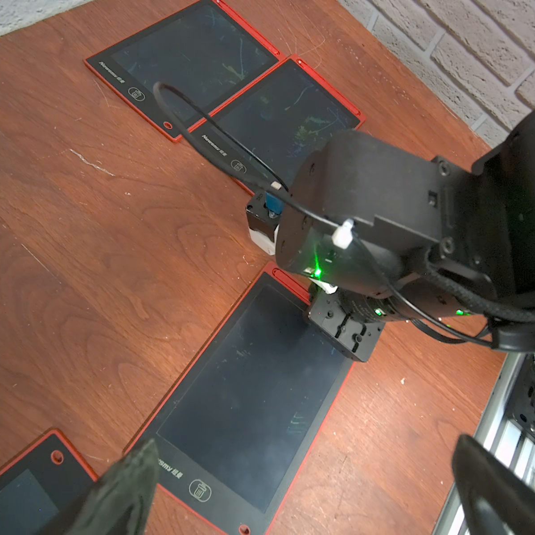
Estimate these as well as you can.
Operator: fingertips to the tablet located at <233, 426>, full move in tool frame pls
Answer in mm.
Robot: Left: 73 mm, down: 163 mm, forward: 133 mm.
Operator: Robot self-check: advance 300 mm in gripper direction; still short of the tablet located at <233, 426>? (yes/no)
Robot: No.
